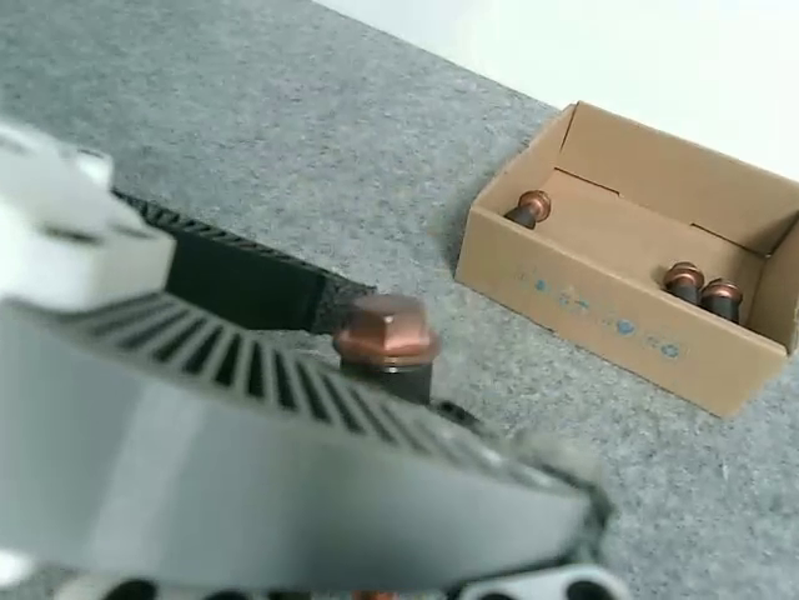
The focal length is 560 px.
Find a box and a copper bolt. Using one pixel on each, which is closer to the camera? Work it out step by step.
Box: at (644, 200), depth ≈ 37.6 cm
Copper bolt: at (533, 206), depth ≈ 32.9 cm
Depths: 32.9 < 37.6
Closer to the camera: copper bolt
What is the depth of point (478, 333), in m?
0.282
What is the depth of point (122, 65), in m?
0.421
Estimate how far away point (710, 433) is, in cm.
26.0
